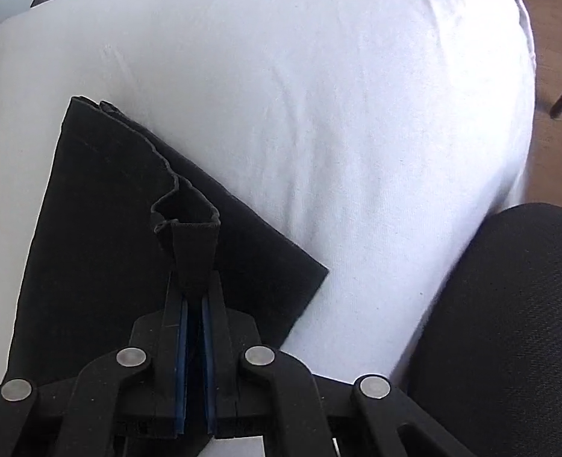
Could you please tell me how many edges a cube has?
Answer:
A cube has twelve edges.
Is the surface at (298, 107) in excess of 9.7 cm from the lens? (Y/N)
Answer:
Y
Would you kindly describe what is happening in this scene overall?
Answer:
A gripper is reaching in from the bottom of the view and pinching a piece of folded fabric, so that part of its edge is raised. The fabric lies on a broad, cloth-covered surface. A rounded, dark, fabric-covered shape sits at the lower right.
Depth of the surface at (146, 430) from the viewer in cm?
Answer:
6.9 cm
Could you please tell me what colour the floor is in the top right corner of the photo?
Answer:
The floor there is brown.
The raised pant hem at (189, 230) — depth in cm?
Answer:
10.3 cm
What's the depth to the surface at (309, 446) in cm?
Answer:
6.0 cm
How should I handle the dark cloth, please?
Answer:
Pinch its edge and lift gently.
